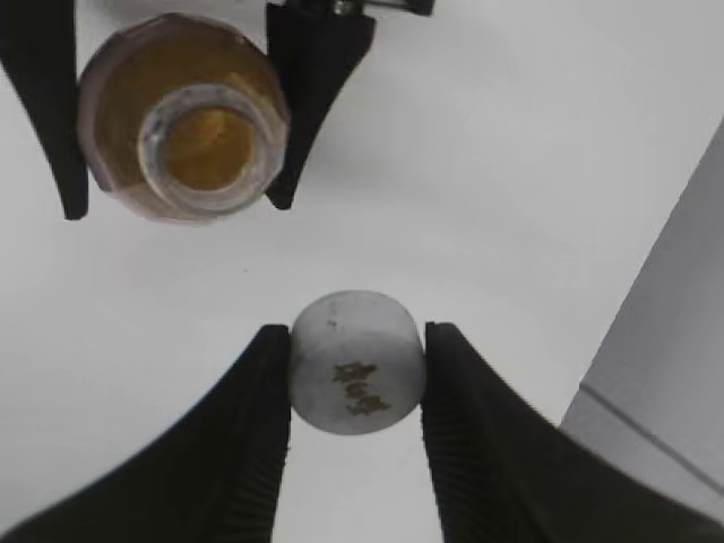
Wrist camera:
The distance from the camera to pixel (601,161) is 17.3 inches.
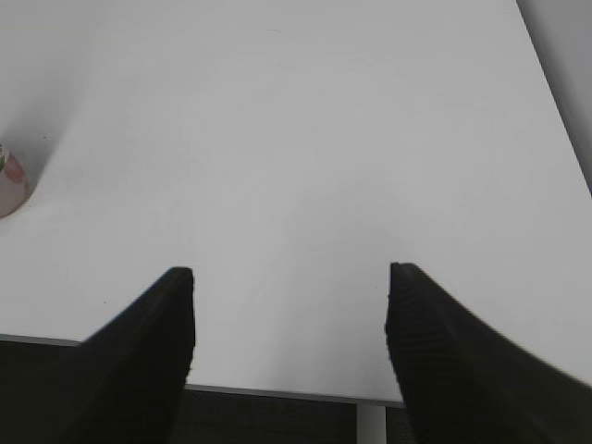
The distance from the camera to pixel (341,150) is 18.2 inches.
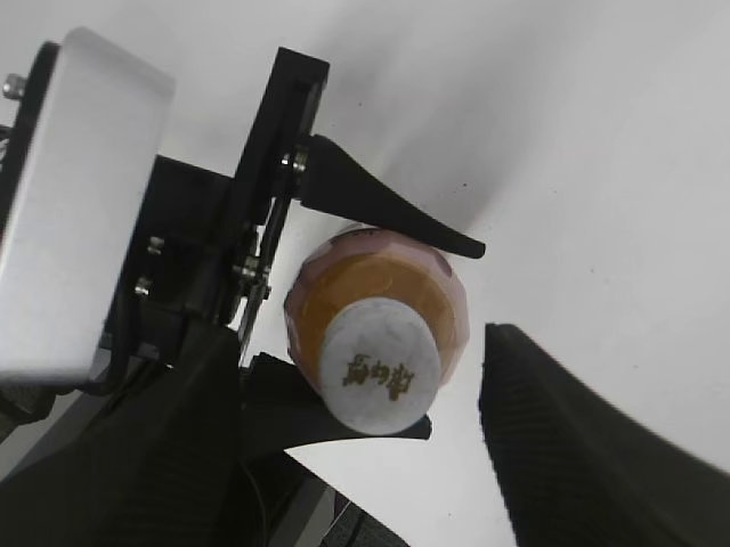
The distance from the camera to pixel (646,188) is 13.4 inches.
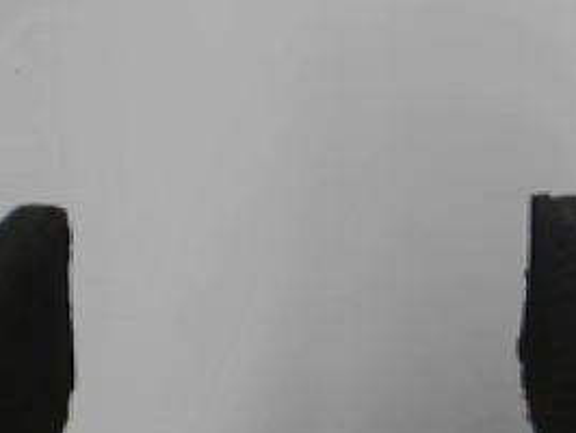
The distance from the camera to pixel (334,92) is 16.1 inches.
